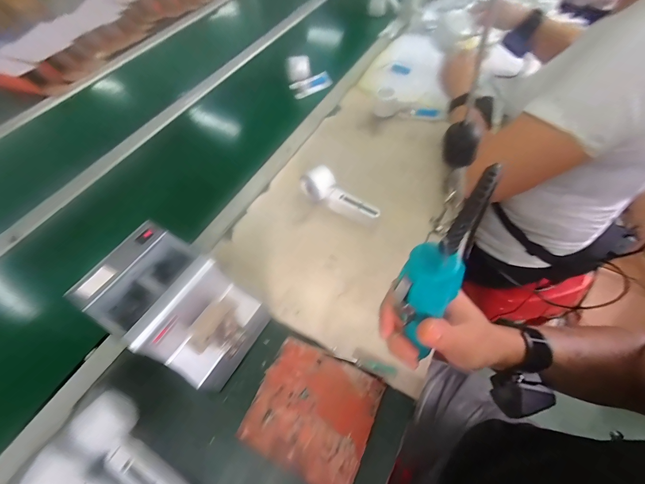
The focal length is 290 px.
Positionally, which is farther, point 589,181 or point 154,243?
point 589,181

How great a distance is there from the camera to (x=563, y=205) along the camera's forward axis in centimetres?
51.4

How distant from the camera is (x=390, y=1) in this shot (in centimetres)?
99.0

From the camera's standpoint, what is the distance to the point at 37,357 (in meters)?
0.876

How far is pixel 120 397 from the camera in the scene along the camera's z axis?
0.378m

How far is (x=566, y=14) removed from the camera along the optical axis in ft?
3.195

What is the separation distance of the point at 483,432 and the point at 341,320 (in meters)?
0.316

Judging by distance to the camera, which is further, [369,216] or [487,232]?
[487,232]

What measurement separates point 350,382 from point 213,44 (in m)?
1.497

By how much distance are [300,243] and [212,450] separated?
327mm

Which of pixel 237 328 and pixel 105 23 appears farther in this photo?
pixel 105 23

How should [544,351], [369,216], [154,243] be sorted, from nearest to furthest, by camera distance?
[544,351] < [154,243] < [369,216]

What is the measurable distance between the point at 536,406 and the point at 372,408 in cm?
17.2

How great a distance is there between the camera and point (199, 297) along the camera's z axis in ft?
1.260

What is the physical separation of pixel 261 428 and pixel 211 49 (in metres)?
1.505

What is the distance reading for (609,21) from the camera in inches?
13.54

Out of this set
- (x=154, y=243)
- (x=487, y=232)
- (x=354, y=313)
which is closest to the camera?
(x=154, y=243)

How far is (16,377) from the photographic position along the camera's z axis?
0.809 m

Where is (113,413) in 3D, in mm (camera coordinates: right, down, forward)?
(-260, 213, 361)

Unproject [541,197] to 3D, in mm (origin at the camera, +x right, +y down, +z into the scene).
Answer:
(395, -81, 525)

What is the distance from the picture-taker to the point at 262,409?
0.359 meters

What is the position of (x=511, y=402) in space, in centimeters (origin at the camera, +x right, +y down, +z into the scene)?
(18.6, 15.8, 28.7)

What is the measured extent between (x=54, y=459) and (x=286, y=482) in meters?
0.265
